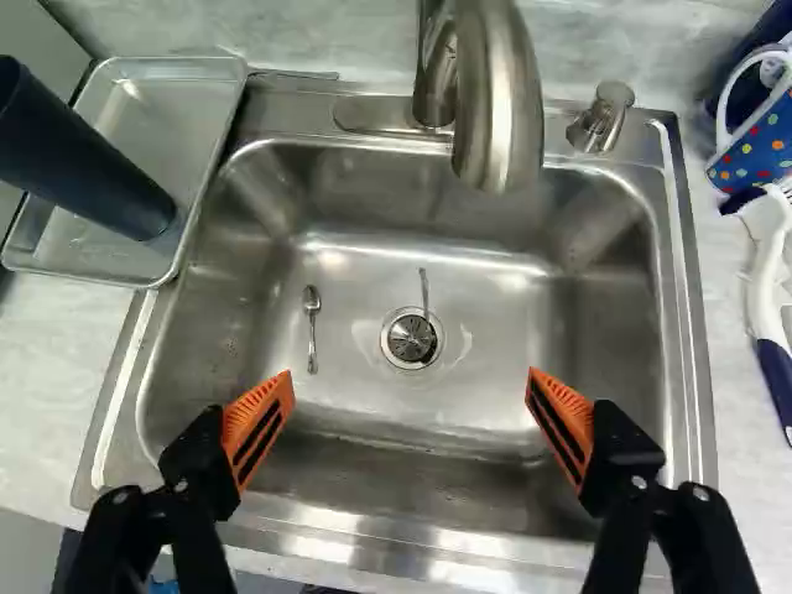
Query: need width of the drain at <411, 340>
Result: Best guess: 11.0 cm.
Query: What depth would a depth sensor at the camera report for the faucet at <477, 74>?
Result: 15.1 cm, roughly.
Query: Camera-to-drain at <411, 340> range?
Result: It's roughly 53.9 cm from the lens.
Query: Check which of the metal tray and the dark cup is farther from the camera.
Result: It's the metal tray.
